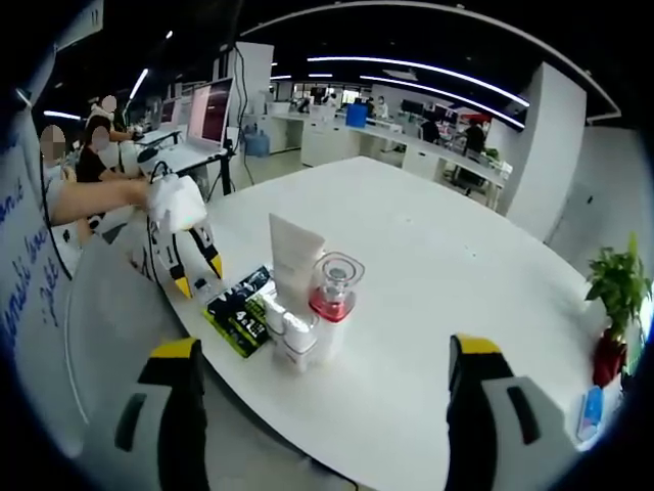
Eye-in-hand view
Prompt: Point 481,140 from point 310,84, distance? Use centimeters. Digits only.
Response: 454.9

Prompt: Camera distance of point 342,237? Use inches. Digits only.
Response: 19.3

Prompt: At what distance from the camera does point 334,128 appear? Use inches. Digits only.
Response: 99.5

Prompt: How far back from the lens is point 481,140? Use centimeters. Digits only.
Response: 270.7

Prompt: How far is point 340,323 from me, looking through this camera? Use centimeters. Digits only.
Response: 19.2

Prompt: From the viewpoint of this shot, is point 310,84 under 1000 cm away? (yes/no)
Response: Yes.

